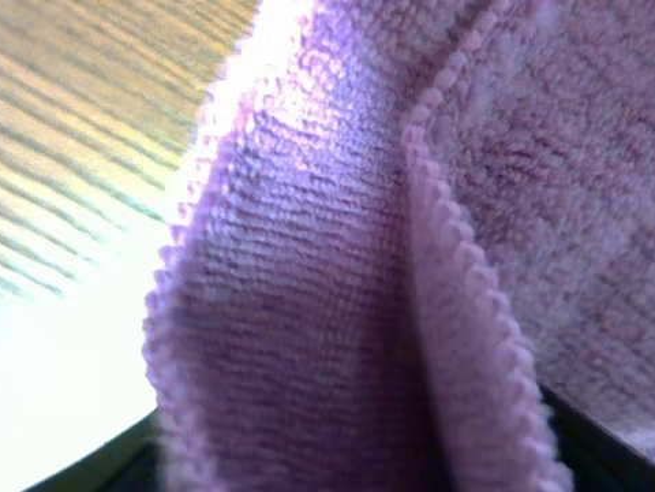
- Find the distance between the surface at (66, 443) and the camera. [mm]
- around 198 millimetres
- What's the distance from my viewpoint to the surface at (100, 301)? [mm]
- around 188 millimetres
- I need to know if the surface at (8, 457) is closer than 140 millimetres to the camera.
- no
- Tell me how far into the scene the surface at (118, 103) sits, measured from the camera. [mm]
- around 176 millimetres
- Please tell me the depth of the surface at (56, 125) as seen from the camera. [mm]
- around 176 millimetres
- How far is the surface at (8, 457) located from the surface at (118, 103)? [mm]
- around 155 millimetres
